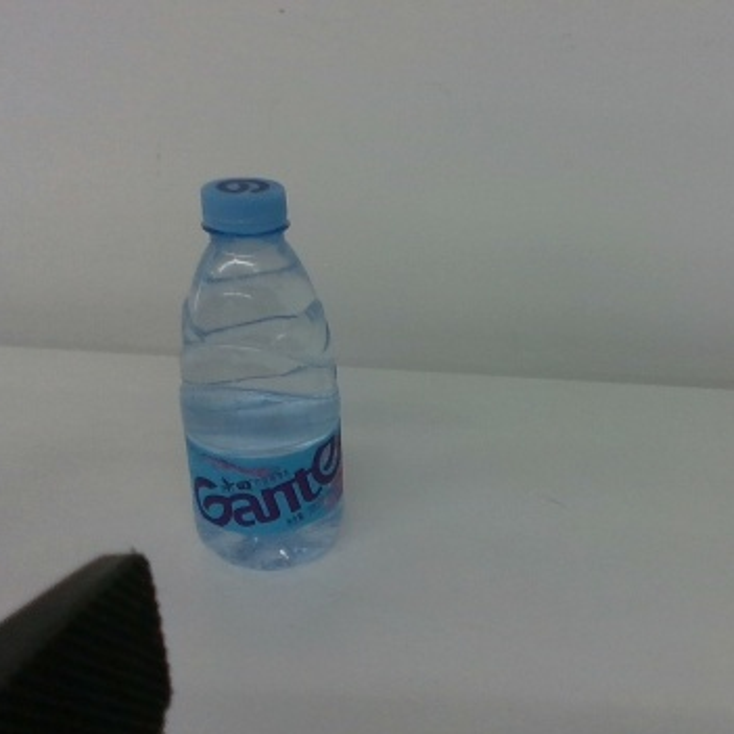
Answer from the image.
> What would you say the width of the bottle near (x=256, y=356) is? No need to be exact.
6 centimeters
